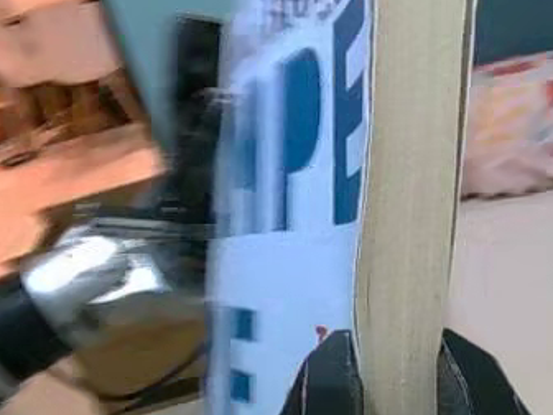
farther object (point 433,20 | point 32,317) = Point 32,317.
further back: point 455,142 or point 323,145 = Point 323,145.
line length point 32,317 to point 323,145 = 25.4 cm.
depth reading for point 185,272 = 34.0 cm.
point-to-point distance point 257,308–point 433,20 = 10.9 cm.
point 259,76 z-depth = 21.1 cm.
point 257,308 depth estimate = 19.0 cm.
